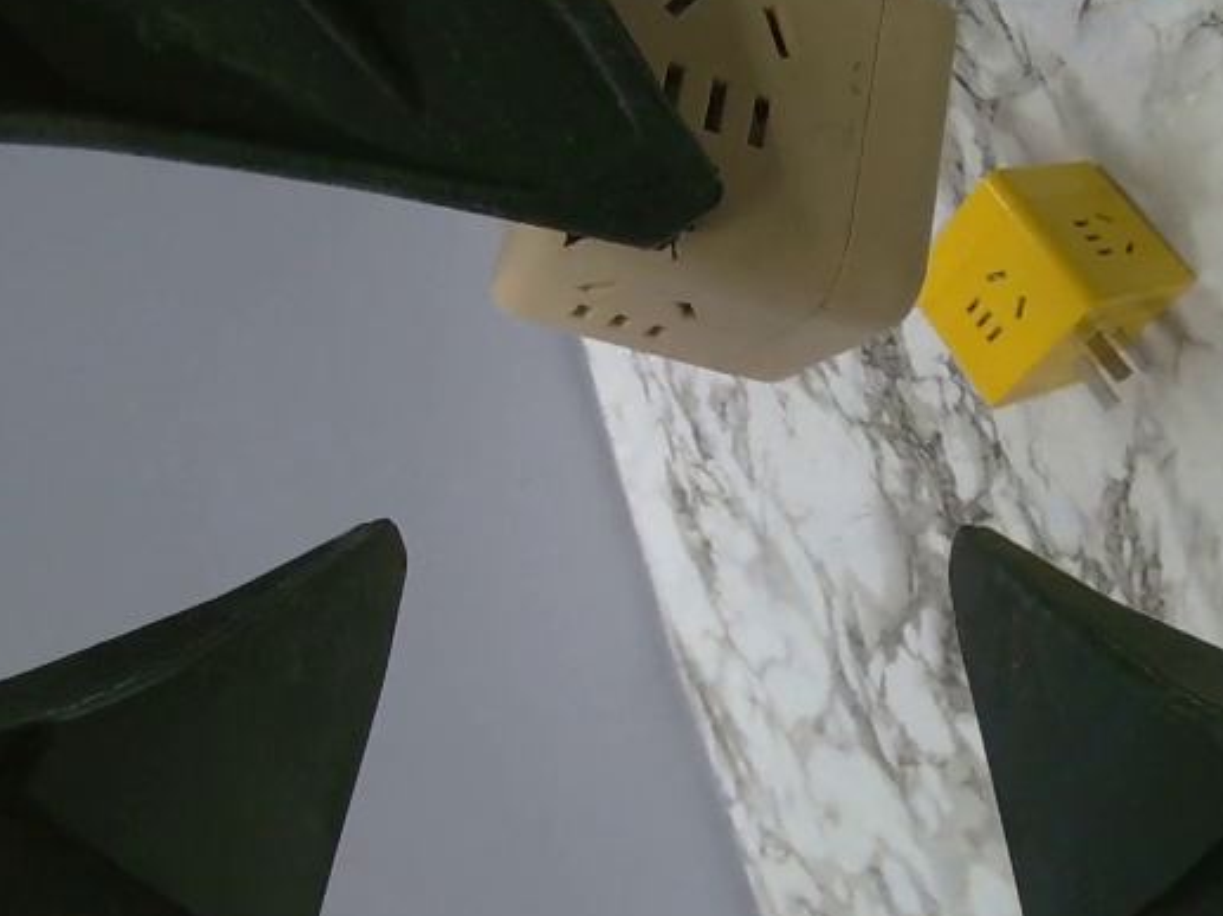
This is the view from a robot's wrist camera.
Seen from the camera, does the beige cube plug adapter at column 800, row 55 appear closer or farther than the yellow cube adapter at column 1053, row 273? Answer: Closer
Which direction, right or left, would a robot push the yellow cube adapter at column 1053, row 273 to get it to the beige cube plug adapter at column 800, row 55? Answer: Left
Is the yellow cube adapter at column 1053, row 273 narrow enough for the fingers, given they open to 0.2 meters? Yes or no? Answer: Yes
